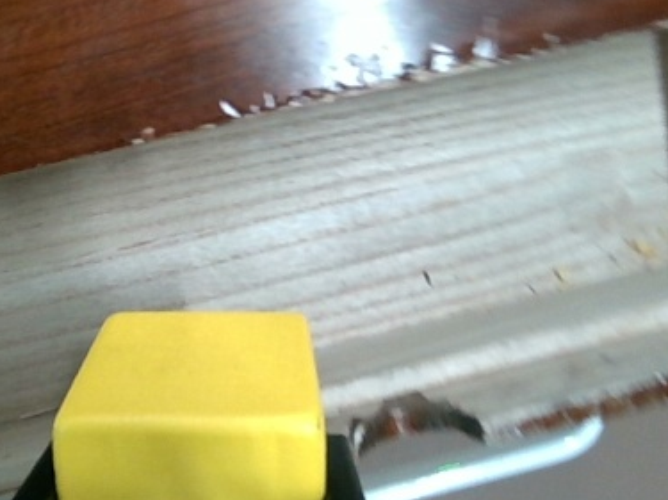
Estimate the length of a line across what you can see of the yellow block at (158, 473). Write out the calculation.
True span ≈ 4.7 cm
Edges: (56, 473), (323, 473)
Span in the image = 323 - 56 = 267 px
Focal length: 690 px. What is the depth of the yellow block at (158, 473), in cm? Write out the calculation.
Depth = focal length × true span / span in the image = 690 × 4.7 / 267 = 12.1 cm
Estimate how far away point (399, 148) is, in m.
0.266
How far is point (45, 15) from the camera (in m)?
0.166
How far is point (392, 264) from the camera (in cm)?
27.0
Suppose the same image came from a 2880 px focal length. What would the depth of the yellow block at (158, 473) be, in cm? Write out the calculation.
Depth = focal length × true span / span in the image = 2880 × 4.7 / 267 = 50.7 cm
